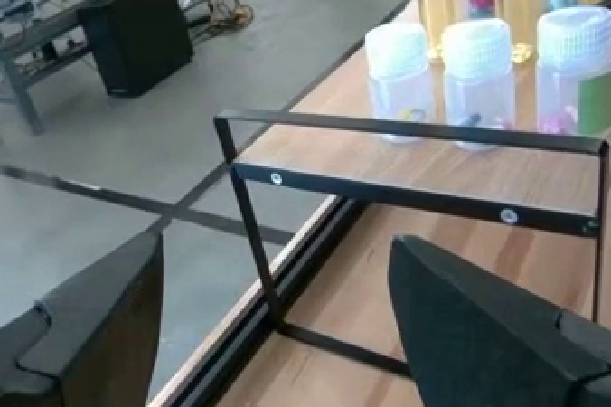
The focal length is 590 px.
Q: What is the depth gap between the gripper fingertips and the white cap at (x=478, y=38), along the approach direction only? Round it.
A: Looks like 0.19 m.
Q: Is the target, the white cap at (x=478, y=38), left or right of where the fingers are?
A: Should be right.
